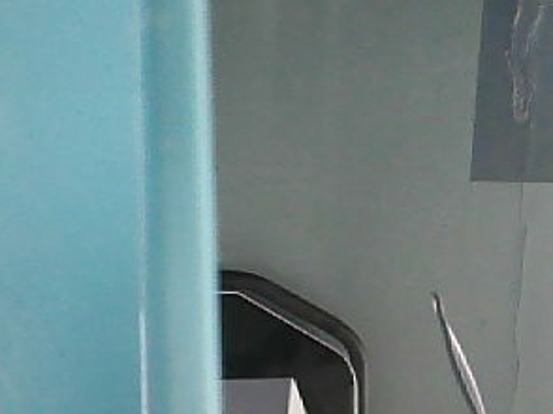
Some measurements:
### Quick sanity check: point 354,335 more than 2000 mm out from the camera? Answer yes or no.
No.

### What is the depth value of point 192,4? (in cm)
11.1 cm.

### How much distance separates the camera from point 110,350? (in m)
0.177 m.

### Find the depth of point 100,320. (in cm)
17.7 cm.

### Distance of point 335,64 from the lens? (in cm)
103.3 cm.

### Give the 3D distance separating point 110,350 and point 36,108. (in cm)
4.8 cm.

